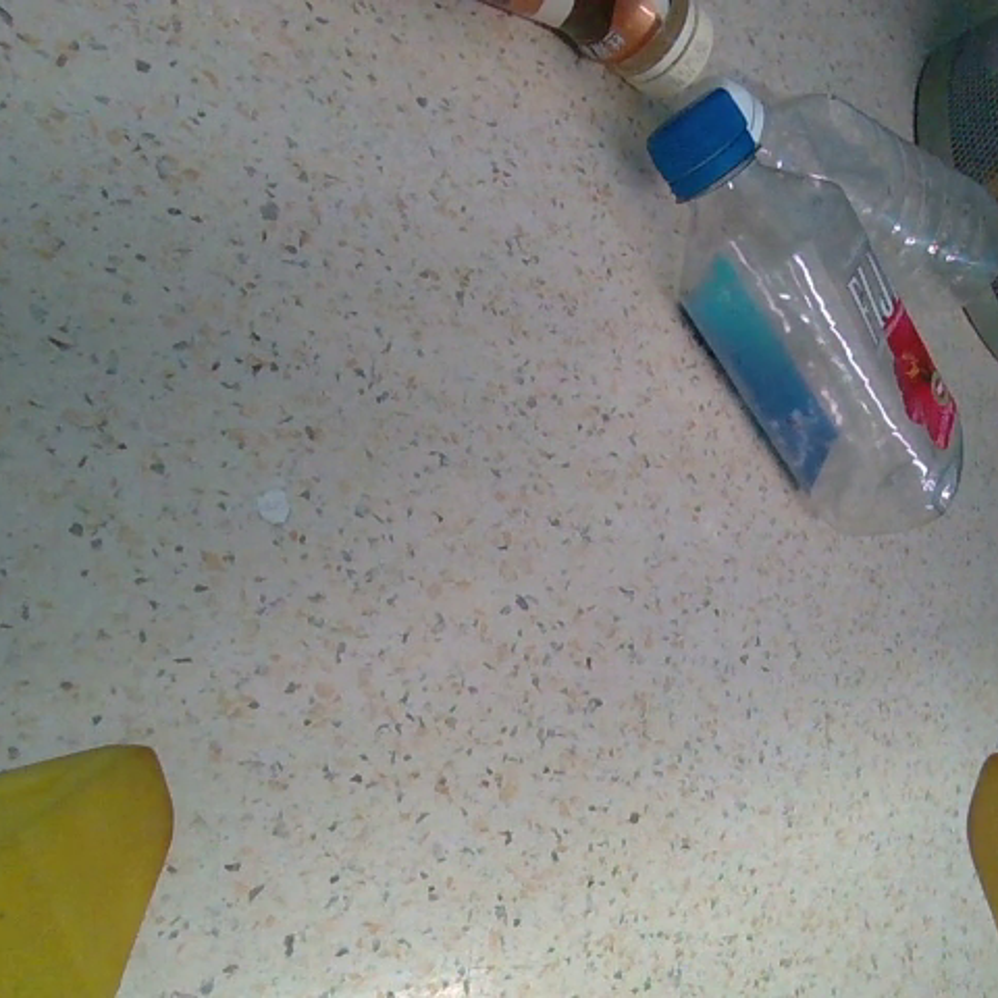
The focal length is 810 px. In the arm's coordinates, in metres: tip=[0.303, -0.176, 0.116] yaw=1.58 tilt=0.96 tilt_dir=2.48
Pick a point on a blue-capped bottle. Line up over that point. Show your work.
Blue-capped bottle: at (818, 333)
Where the gripper would land: (243, 744)
Offset right in the picture ≈ 0.153 m
Offset up in the picture ≈ 0.122 m
Picture right, in the arm's axes = (cos(yaw), sin(yaw)) = (cos(1.58), sin(1.58)) = (-0.009, 1.000)
Picture up, in the arm's axes = (-sin(yaw), cos(yaw)) = (-1.000, -0.009)
Move = offset right × picture right + offset up × picture up = 0.153 × (-0.009, 1.000) + 0.122 × (-1.000, -0.009) = (-0.123, 0.152) m
New position = tip + move = (0.303, -0.176) + (-0.123, 0.152) = (0.180, -0.024) m
Length of the move = √((-0.123)² + 0.152²) = 0.196 m
Lined up before the move (within 0.02 m)? 0.196 ≥ 0.02, so no
